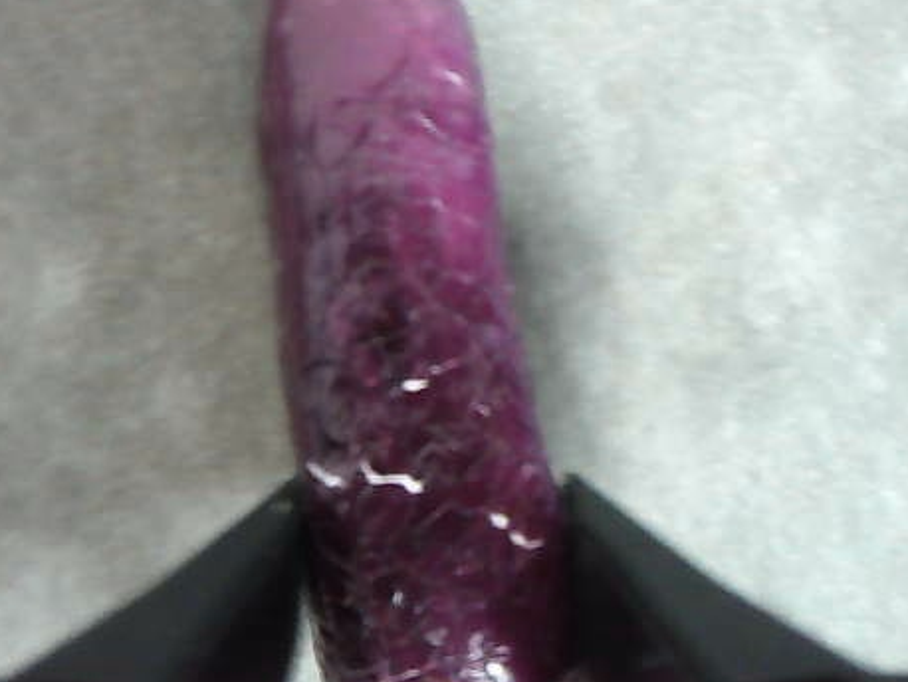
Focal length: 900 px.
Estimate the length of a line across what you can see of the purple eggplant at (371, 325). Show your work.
Actual size ≈ 2.9 cm
Edge pixels: (284, 336), (512, 310)
Size in the image = sqrt((512 - 284)^2 + (336 - 310)^2) = 229 px
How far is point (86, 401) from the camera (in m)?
0.145
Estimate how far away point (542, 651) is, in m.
0.083
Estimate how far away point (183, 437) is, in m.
0.148
